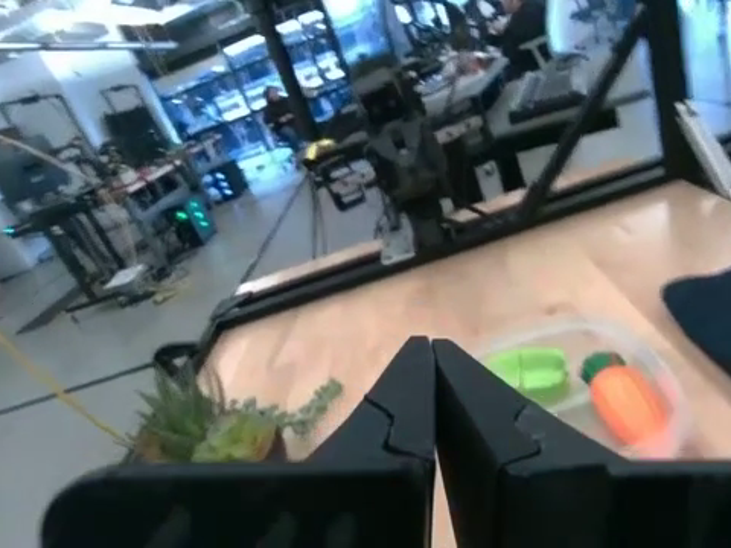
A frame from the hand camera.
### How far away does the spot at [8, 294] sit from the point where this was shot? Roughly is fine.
Looks like 565 centimeters.

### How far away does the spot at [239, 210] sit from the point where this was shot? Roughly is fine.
Looks like 539 centimeters.

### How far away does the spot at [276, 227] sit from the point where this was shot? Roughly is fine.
Looks like 480 centimeters.

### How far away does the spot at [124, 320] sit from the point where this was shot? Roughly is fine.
Looks like 400 centimeters.

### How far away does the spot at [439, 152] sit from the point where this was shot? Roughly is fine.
Looks like 51 centimeters.

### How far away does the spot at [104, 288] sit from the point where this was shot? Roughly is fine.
Looks like 441 centimeters.

